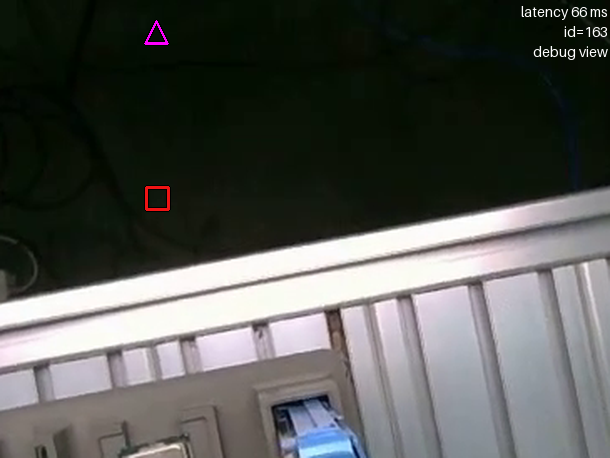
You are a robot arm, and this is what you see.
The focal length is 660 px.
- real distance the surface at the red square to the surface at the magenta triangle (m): 0.3
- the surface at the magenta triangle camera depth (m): 1.2
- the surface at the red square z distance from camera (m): 1.2
